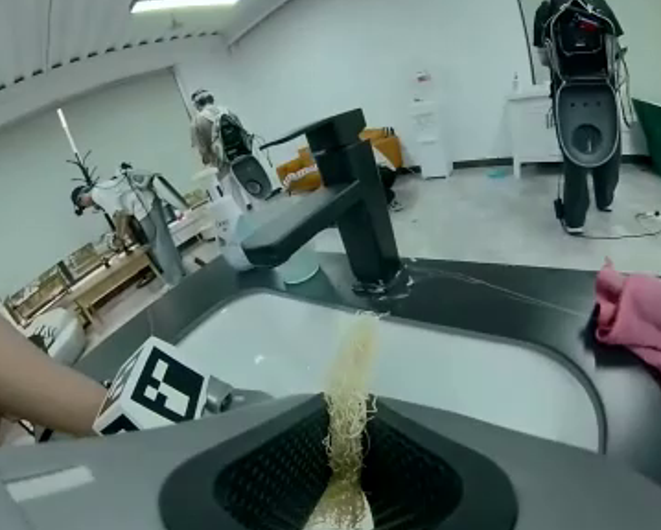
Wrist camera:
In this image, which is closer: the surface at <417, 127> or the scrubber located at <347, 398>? Closer: the scrubber located at <347, 398>
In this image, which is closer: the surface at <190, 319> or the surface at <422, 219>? Closer: the surface at <190, 319>
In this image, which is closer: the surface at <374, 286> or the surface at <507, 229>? Closer: the surface at <374, 286>
